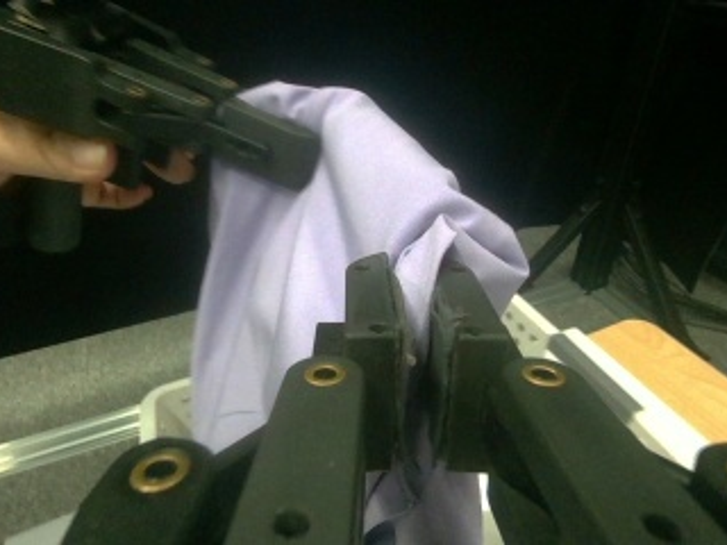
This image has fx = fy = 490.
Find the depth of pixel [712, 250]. about 1239 mm
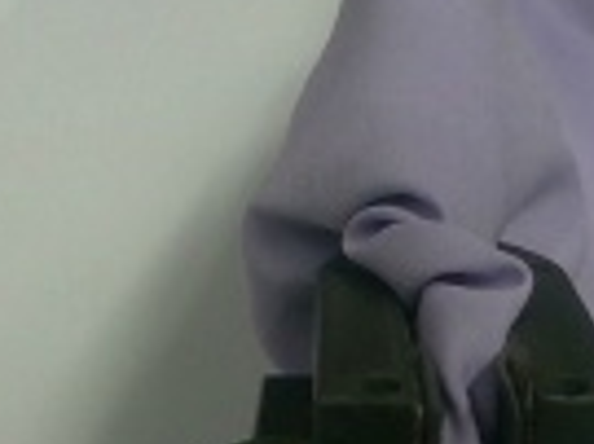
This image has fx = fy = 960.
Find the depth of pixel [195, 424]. about 220 mm
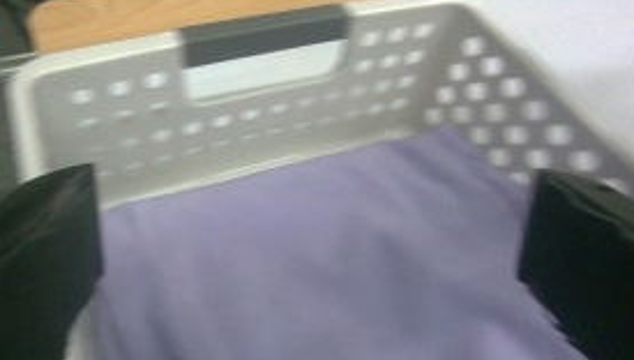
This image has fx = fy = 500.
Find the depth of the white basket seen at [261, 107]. about 238 mm
